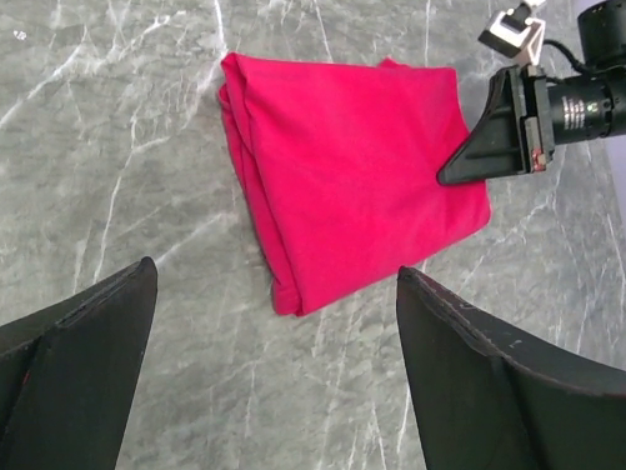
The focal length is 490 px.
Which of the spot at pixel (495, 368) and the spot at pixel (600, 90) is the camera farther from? The spot at pixel (600, 90)
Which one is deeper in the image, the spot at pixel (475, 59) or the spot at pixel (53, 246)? The spot at pixel (475, 59)
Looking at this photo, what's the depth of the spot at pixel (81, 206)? 0.309 meters
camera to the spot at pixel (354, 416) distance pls 0.404 meters
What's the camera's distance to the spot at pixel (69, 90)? 0.315 meters
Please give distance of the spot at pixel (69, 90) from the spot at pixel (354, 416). 0.325 meters
